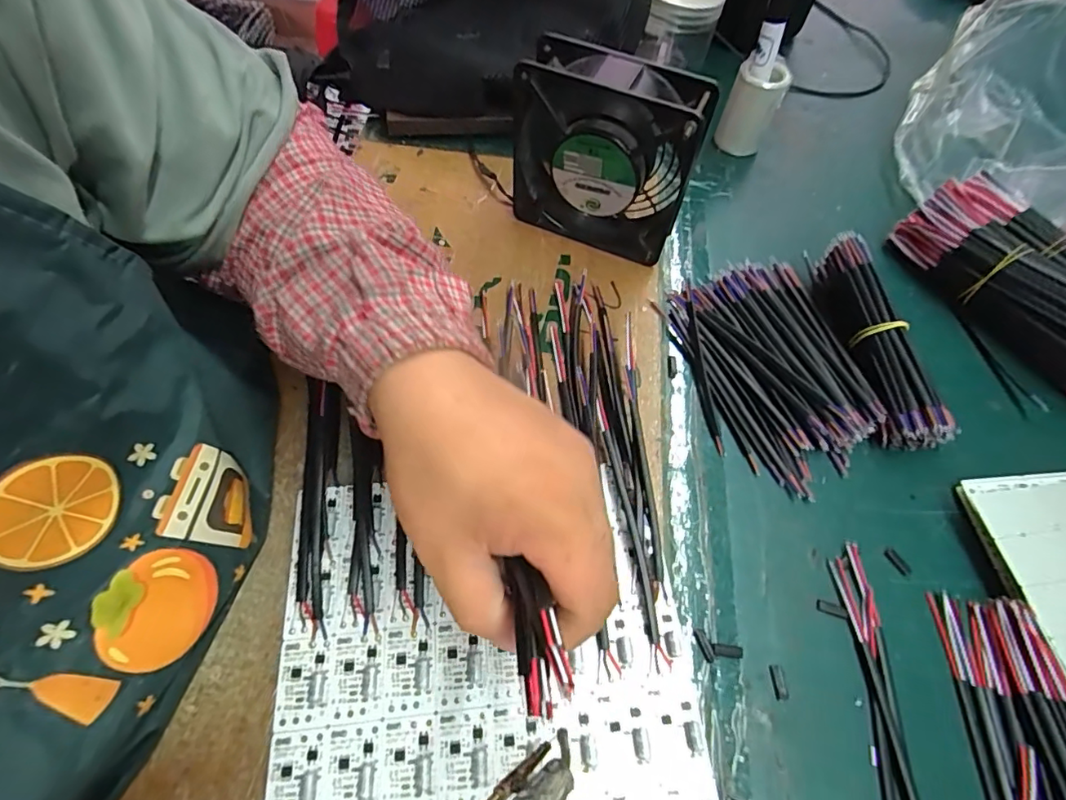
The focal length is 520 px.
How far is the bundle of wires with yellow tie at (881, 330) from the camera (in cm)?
34.5
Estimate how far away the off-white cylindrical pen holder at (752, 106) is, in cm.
44.5
